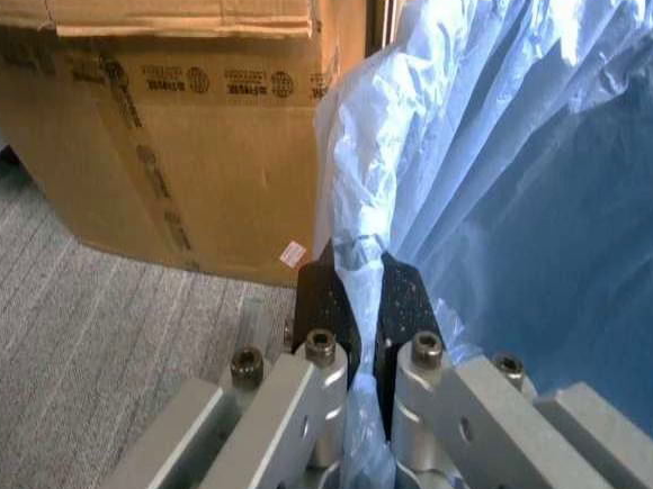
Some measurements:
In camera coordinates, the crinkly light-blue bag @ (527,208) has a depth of 8.4 inches.
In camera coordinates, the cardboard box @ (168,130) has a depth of 18.3 inches.
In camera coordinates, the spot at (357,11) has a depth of 21.6 inches.
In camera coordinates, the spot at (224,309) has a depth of 24.6 inches.
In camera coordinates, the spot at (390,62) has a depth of 4.5 inches.
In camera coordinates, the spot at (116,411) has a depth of 21.3 inches.
